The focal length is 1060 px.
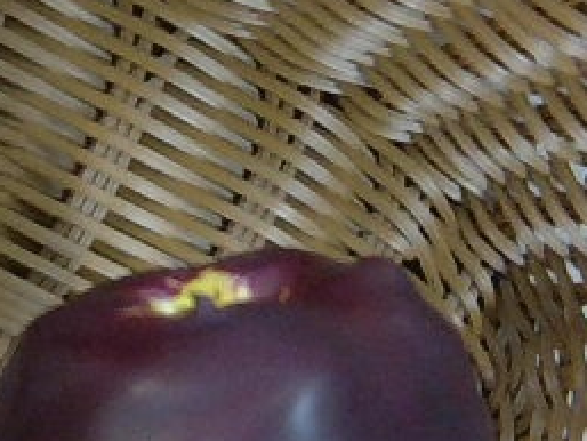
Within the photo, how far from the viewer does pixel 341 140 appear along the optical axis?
228 mm

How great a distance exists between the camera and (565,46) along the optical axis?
193 mm

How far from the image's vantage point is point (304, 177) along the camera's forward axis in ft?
0.75

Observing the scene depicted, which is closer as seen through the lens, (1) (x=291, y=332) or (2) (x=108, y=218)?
(1) (x=291, y=332)

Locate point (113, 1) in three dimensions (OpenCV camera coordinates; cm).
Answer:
(-3.6, -4.4, 20.8)

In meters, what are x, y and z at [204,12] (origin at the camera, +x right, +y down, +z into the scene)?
(-0.017, -0.041, 0.209)

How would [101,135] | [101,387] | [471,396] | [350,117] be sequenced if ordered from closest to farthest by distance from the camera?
[101,387], [471,396], [101,135], [350,117]

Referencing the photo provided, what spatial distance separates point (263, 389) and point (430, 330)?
2.8 centimetres

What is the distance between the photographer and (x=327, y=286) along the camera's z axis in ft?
0.46

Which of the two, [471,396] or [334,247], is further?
[334,247]

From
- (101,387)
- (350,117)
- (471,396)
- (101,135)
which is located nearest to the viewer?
(101,387)

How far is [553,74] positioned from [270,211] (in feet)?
0.20

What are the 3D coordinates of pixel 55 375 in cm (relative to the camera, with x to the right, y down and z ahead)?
(-2.8, 1.9, 12.7)

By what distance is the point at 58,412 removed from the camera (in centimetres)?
12.4

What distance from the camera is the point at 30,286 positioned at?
211mm

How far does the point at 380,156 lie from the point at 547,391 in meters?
0.07

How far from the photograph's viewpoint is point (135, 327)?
128 millimetres

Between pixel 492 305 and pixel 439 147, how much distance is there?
0.04m

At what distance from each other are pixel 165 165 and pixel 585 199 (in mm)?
83

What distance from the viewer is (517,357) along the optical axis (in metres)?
0.25

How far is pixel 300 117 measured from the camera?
0.23 m

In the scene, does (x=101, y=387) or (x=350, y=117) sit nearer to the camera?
(x=101, y=387)

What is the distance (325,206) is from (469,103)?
0.120ft
